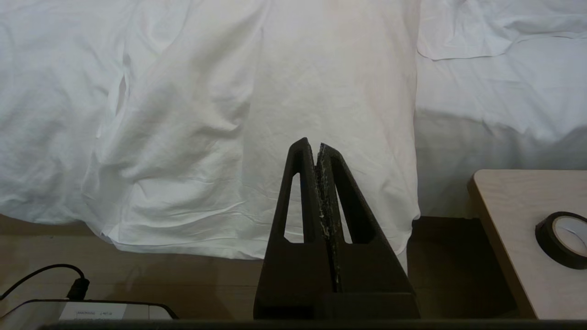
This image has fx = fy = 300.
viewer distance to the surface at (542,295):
28.2 cm.
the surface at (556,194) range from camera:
35.2 cm.
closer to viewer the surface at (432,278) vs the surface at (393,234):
The surface at (393,234).
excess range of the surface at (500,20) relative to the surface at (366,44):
12.1 cm.
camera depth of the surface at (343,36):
26.5 cm.
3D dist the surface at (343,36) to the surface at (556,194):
31.9 cm.
